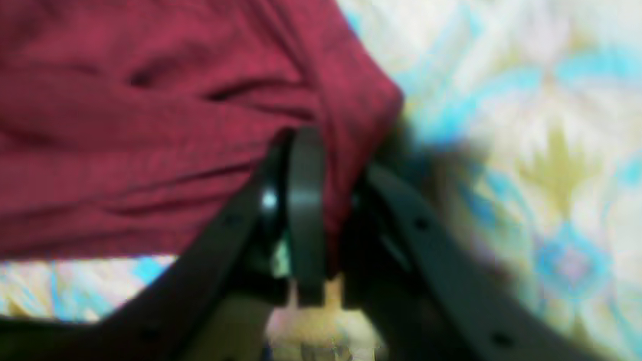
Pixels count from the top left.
camera distance the point at (115,242) minus the point at (428,33) (mm) = 54
the point at (160,248) vs the point at (456,316) depth delta (mm) = 94
closest between the point at (509,318) and the point at (519,284) = point at (509,318)
straight-line distance the point at (428,33) to the point at (386,202) (mm) = 50
the point at (386,202) observed depth (mm) = 88
the point at (509,318) distance from the point at (115,242) (mm) = 149
d(the point at (160,248), the point at (519,284)) (mm) = 119
